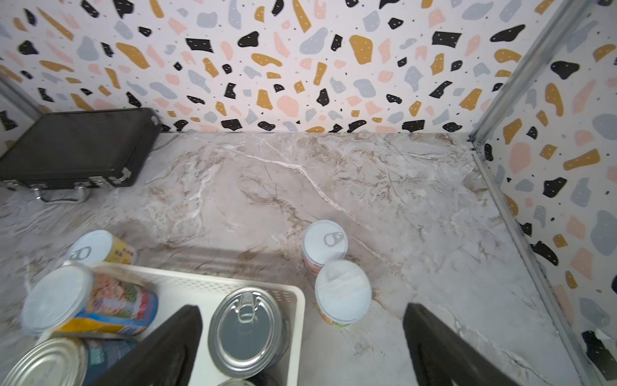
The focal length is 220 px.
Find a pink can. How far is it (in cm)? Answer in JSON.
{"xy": [326, 243], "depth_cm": 35.5}
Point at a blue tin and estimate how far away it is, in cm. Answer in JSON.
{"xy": [246, 329], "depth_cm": 25.3}
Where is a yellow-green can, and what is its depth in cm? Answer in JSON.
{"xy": [343, 294], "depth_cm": 28.9}
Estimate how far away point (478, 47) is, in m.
0.434
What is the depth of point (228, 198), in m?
0.482
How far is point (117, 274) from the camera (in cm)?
33.8
